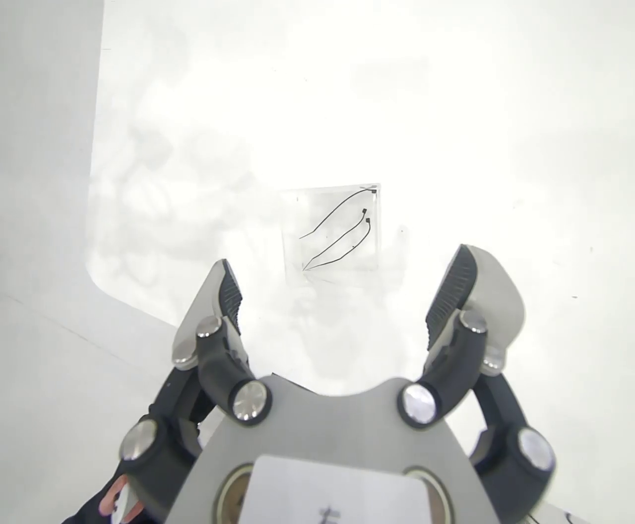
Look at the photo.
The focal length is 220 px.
(1) Looking at this photo, what's the depth of the surface at <289, 326>? Roughly is fine.
Solution: 27 cm.
(2) How far apart, point to point, are the surface at <582, 445> and the surface at <312, 170>? Roughly is fine.
Solution: 41 cm.
(3) What is the direct line distance between the surface at <552, 180> and the surface at <221, 88>? Roughly is fine.
Solution: 33 cm.
(4) Estimate how far the surface at <81, 52> lies from the surface at <289, 326> in the physical scene. Roughly is fine.
Solution: 40 cm.
(5) Camera distance of the surface at <81, 52>? Roughly is fine.
Solution: 25 cm.
(6) The surface at <312, 170>: more than 40 cm from the lens or not? Answer yes or no.
Solution: No.
